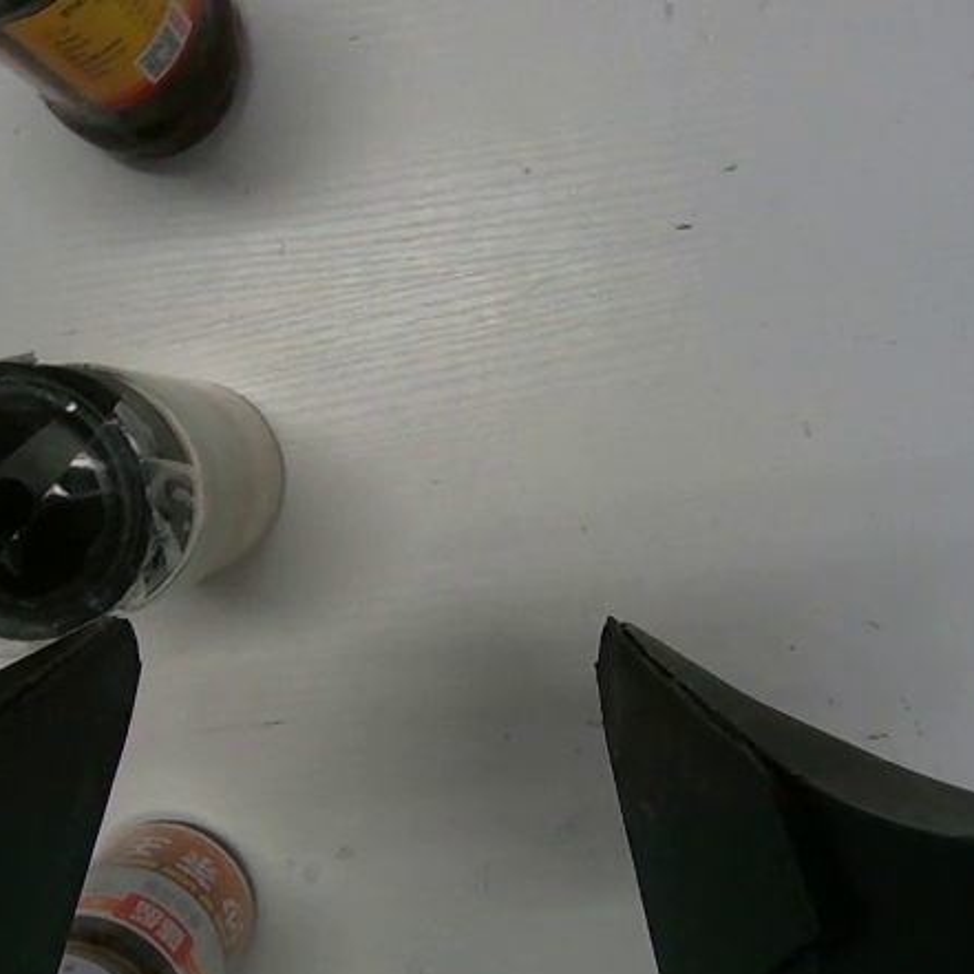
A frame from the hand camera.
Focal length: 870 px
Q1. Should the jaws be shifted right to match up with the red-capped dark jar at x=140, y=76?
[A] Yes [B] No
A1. [B]

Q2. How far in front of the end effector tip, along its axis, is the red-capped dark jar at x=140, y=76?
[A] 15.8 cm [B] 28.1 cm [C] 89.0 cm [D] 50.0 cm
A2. [A]

